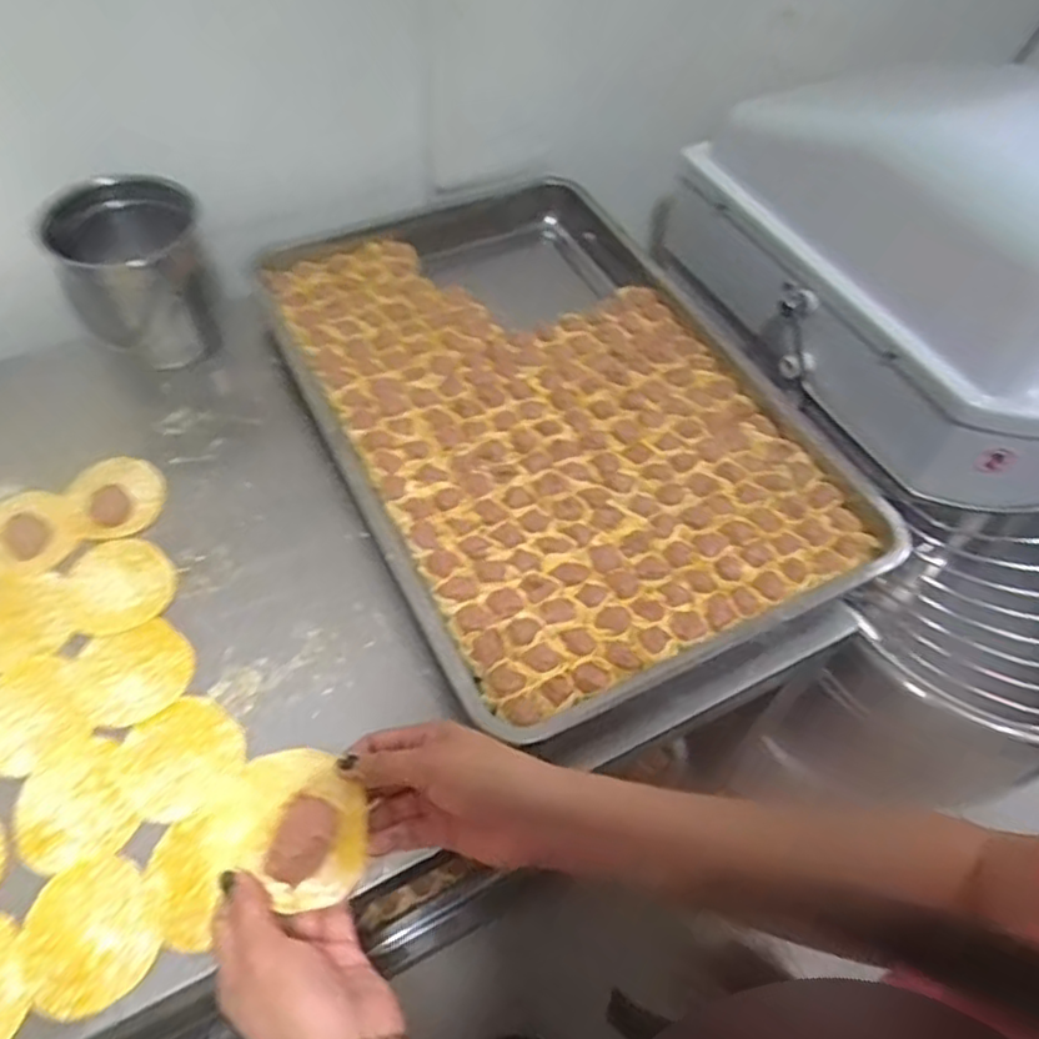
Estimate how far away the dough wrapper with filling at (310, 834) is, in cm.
42.2
